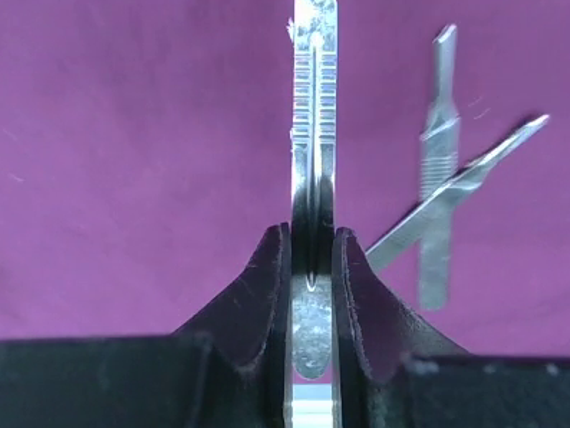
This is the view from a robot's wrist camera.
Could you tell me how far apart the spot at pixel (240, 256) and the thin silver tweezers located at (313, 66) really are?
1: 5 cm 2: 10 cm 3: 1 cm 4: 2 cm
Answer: 2
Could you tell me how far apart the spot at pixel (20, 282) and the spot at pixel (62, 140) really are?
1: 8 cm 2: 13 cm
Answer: 1
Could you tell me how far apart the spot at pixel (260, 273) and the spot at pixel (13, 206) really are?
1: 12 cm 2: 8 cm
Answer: 1
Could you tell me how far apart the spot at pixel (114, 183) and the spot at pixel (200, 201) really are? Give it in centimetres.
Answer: 3 cm.
